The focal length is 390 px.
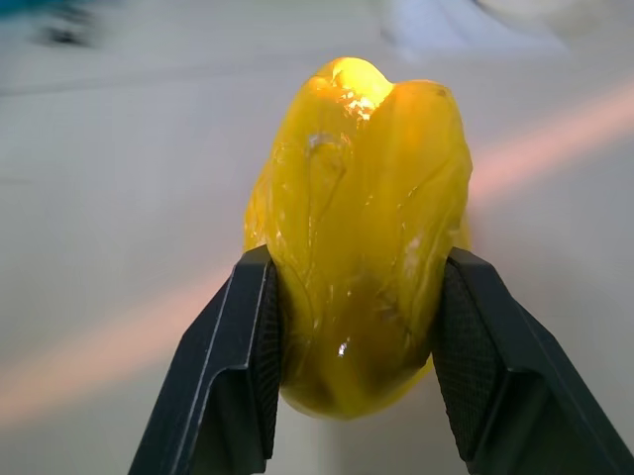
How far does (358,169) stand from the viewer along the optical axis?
0.080 meters

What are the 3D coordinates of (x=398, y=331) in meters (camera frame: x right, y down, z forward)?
(0.016, 0.018, 0.074)

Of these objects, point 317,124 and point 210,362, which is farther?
point 317,124

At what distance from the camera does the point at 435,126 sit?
0.285ft

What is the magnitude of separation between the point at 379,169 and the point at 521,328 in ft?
0.128

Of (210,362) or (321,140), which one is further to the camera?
(321,140)

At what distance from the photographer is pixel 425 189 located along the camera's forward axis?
7.9 cm

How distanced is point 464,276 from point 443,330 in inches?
0.50

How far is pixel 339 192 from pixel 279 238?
0.015 m

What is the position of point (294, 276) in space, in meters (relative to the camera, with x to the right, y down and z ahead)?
(-0.003, 0.008, 0.076)

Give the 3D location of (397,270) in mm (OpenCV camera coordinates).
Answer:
(16, 6, 74)

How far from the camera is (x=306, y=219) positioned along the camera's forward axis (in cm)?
7.8

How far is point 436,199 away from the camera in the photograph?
78 millimetres

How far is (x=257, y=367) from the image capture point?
0.063m

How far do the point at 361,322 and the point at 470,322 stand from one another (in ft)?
0.063

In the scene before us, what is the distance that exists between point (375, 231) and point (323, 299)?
17mm

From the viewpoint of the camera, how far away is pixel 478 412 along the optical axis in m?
0.065

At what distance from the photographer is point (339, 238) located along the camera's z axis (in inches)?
2.98

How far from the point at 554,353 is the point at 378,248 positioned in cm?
3.3

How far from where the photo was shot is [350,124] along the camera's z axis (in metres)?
0.086
